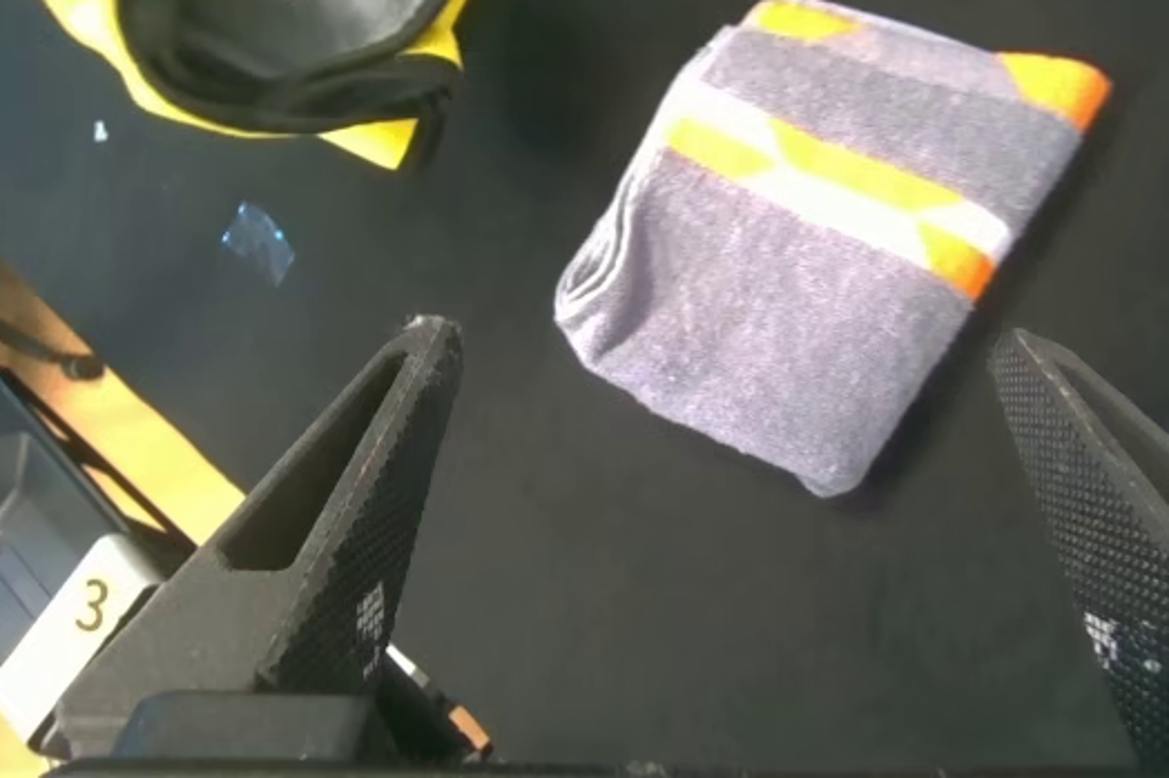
Which is closer to where the photo was taken from, the grey towel or the small white tag seen at (112,576)? Reply in plain English.
It looks like the grey towel is nearer.
the grey towel, width
A rough figure will do. Reply in plain English.
I'd put it at 6 inches.
